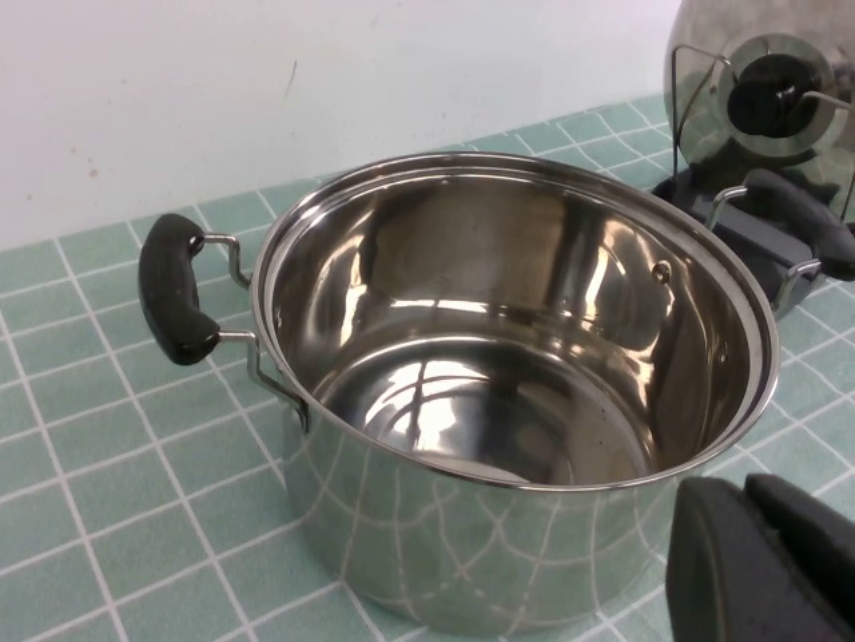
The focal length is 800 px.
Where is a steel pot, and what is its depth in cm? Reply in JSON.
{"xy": [512, 344], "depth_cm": 48.4}
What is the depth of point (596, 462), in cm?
43.9
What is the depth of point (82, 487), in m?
0.412
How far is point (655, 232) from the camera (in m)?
0.412
